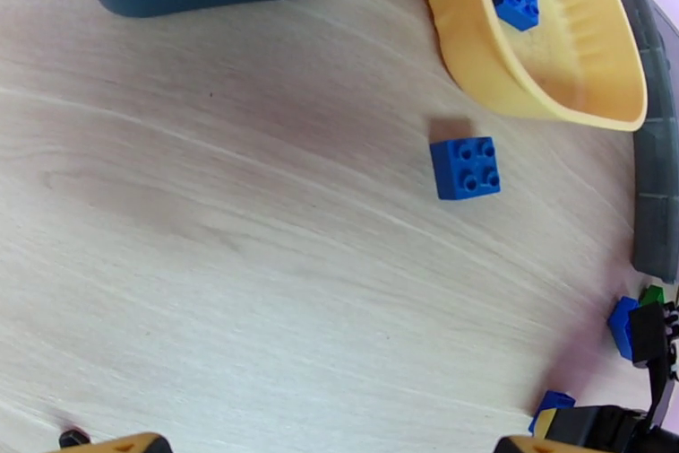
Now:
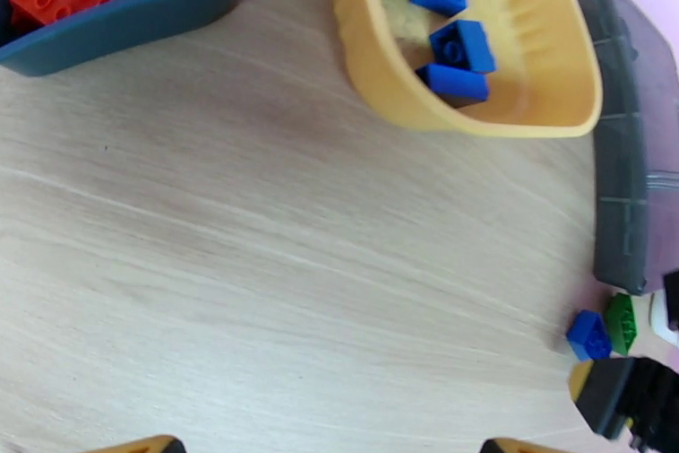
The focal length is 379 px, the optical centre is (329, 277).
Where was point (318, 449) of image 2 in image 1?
[393, 415]
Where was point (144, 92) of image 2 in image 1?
[253, 47]
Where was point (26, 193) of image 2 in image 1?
[113, 133]
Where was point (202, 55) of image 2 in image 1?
[311, 21]
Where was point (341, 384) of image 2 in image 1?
[423, 347]
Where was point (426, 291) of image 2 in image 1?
[501, 262]
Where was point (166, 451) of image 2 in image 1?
on the gripper
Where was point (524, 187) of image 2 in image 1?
[579, 176]
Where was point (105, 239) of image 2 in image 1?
[204, 184]
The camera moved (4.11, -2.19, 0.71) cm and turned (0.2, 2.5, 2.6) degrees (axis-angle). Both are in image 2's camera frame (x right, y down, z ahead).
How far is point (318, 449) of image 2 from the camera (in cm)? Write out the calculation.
Match in image 1: (393, 415)
Lens distortion: too large to triangulate
Depth ≈ 21.5 cm
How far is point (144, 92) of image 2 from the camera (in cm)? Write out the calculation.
Match in image 1: (253, 47)
Lens distortion: too large to triangulate
Depth ≈ 15.1 cm
